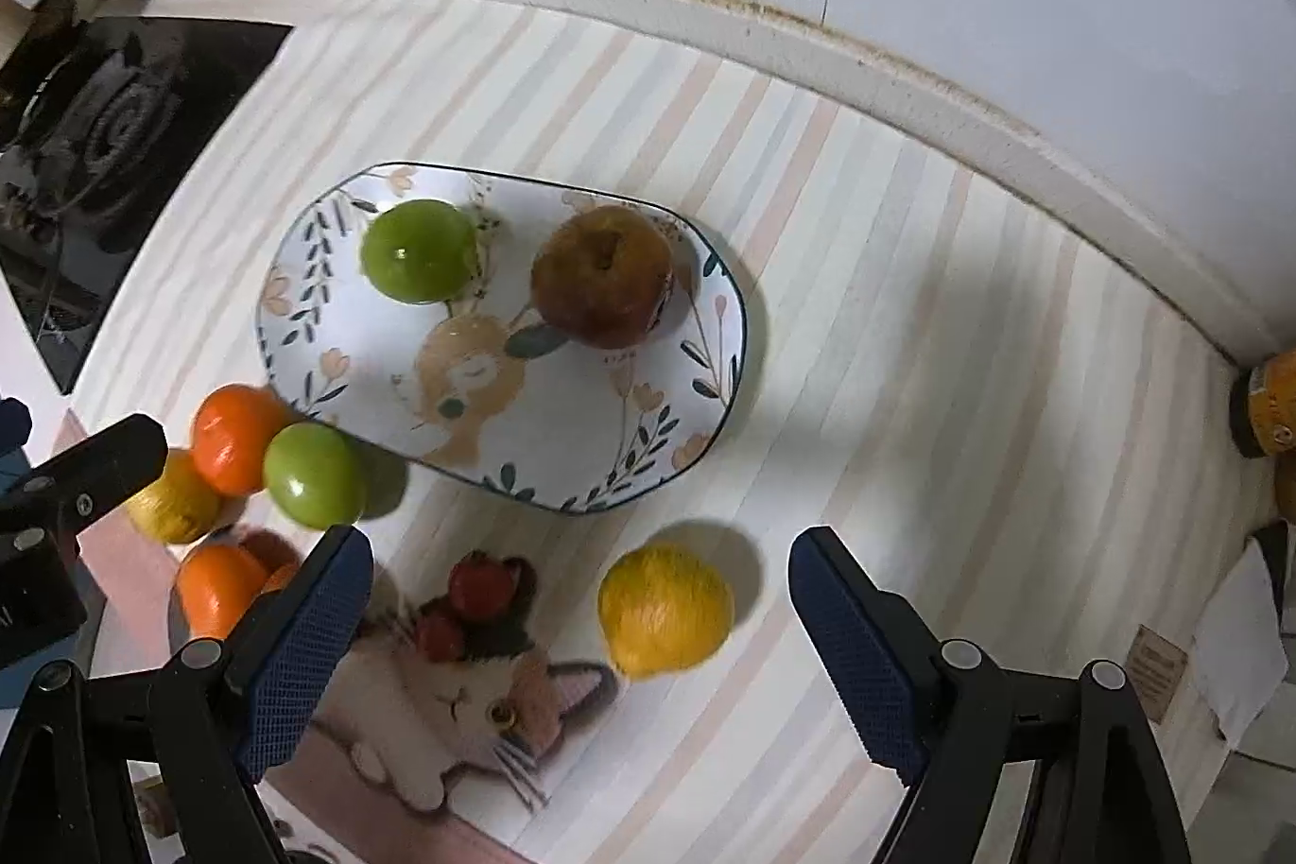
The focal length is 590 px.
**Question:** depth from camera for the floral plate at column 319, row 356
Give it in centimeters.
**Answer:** 31.8 cm

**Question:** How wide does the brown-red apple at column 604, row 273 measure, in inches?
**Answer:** 2.2 in

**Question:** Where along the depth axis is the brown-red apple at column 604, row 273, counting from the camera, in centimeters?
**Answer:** 24.2 cm

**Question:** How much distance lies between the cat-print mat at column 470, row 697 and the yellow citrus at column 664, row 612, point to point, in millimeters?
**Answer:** 126 mm

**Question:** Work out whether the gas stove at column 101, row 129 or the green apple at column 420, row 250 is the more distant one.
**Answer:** the gas stove

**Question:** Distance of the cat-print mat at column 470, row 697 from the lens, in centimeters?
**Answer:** 26.5 cm

